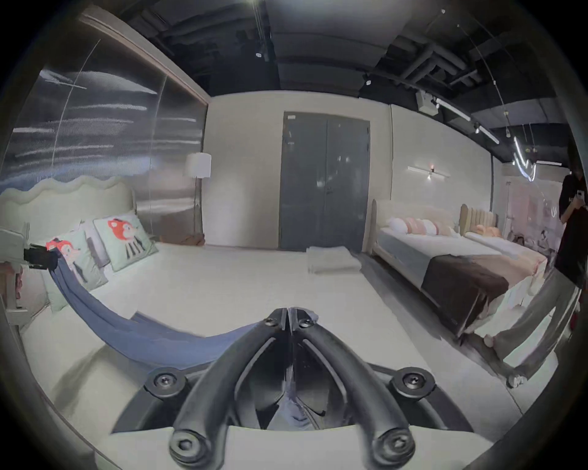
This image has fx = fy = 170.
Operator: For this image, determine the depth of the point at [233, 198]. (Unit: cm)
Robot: 270.4 cm.
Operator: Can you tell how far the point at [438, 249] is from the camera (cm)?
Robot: 143.7 cm.
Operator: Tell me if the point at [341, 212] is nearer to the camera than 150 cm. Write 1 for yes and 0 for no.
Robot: 0
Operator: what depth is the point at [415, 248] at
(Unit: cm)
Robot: 157.4 cm.
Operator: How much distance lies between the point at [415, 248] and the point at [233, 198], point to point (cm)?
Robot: 266.4 cm.
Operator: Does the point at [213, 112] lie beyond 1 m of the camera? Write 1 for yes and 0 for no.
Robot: 1
